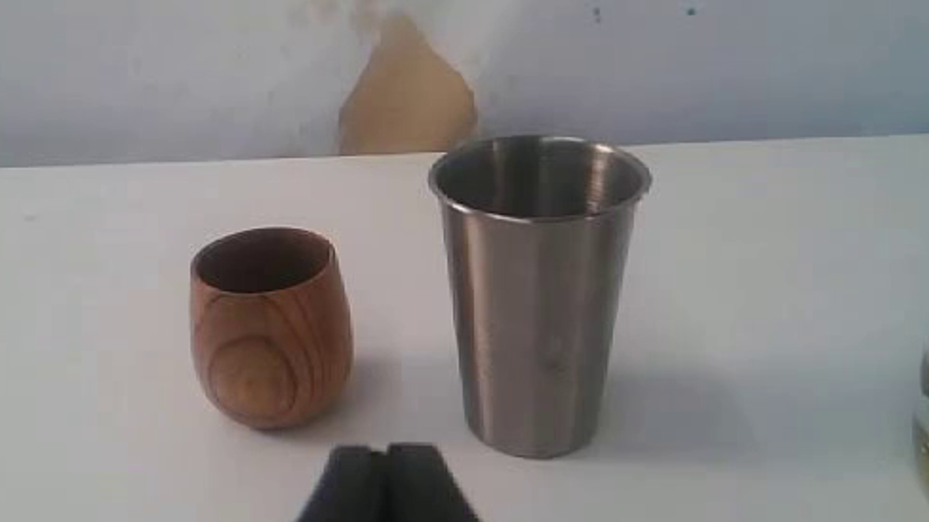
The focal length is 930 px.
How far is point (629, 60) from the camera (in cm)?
70.4
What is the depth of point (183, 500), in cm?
39.7
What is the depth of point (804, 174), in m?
0.67
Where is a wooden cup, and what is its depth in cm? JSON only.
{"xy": [267, 294], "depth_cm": 39.2}
